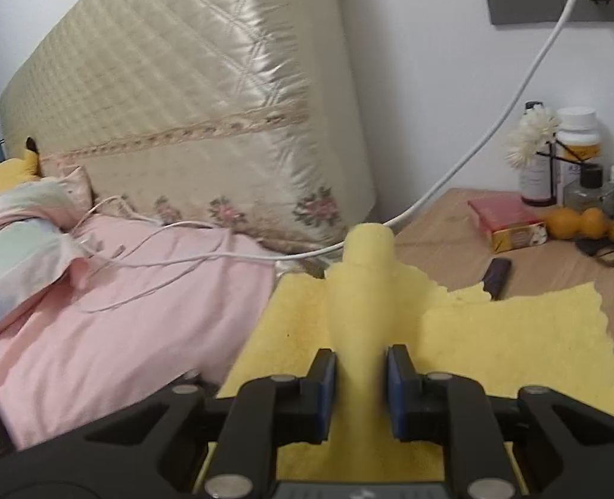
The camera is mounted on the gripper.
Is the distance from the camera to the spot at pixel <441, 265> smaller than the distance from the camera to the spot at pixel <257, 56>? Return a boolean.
True
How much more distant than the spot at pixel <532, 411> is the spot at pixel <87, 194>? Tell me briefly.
My estimate is 32.6 inches.
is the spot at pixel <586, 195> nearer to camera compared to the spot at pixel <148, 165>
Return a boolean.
True
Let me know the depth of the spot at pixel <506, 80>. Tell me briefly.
The camera is 16.1 inches from the spot at pixel <506, 80>.
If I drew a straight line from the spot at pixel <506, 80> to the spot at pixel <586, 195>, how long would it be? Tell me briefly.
Best guess: 6.3 inches.
